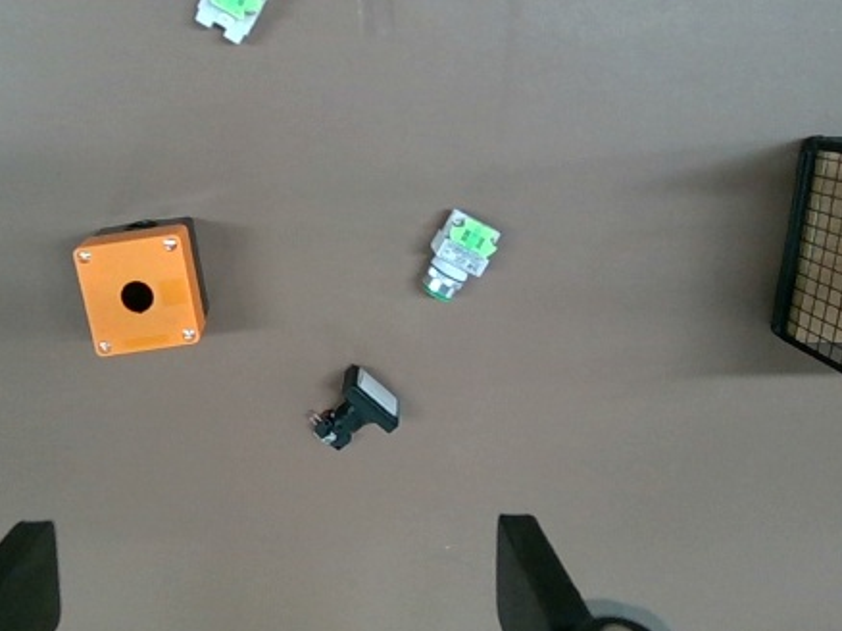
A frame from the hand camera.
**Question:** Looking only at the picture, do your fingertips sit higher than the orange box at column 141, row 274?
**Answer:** no

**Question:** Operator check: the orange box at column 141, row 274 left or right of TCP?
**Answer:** left

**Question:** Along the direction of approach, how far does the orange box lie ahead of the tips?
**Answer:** approximately 0.330 m

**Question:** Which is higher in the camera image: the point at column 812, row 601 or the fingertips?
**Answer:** the fingertips

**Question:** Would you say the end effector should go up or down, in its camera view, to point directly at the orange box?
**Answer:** up

